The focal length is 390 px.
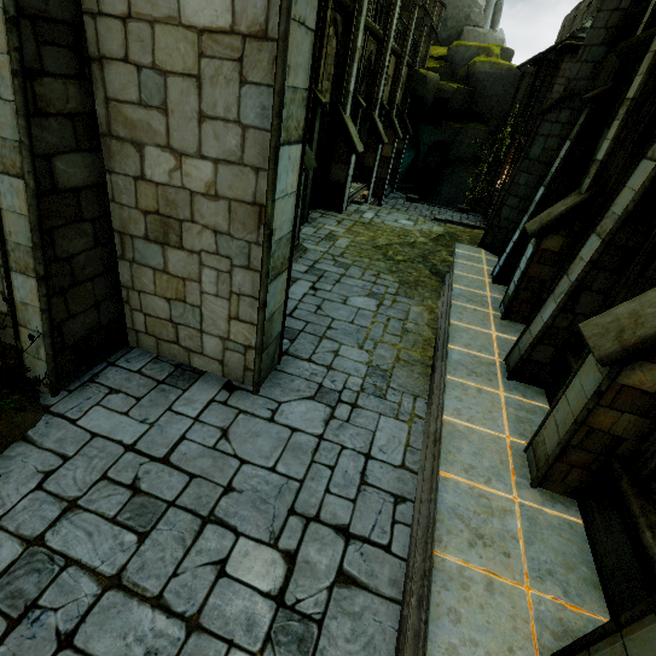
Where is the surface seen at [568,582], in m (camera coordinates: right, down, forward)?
(2.46, 2.63, 4.05)

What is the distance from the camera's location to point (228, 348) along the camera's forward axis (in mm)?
6013

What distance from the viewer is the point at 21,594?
328 cm

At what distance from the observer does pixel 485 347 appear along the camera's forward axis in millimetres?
8039

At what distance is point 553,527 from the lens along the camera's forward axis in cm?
460

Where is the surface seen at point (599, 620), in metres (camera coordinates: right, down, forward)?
(2.60, 2.82, 3.78)

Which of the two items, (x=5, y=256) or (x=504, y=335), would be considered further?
(x=504, y=335)

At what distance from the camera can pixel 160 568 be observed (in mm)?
3691

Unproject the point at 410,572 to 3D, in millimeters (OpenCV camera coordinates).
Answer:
(868, 2614, 4100)

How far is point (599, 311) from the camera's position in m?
6.15

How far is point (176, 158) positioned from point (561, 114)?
37.2ft

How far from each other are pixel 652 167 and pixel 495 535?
511cm

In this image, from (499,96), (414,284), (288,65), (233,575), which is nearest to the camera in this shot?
(233,575)

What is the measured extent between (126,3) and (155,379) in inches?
187

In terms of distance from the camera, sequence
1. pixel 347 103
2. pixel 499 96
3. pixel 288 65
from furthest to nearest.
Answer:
pixel 499 96 > pixel 347 103 > pixel 288 65

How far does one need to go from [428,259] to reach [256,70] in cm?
970

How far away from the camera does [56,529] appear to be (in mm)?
3811

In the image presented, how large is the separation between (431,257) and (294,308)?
6274 millimetres

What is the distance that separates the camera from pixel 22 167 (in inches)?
166

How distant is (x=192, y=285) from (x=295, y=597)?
4181mm

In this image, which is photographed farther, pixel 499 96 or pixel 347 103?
pixel 499 96

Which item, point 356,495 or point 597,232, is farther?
point 597,232

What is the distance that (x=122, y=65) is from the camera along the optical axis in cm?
451
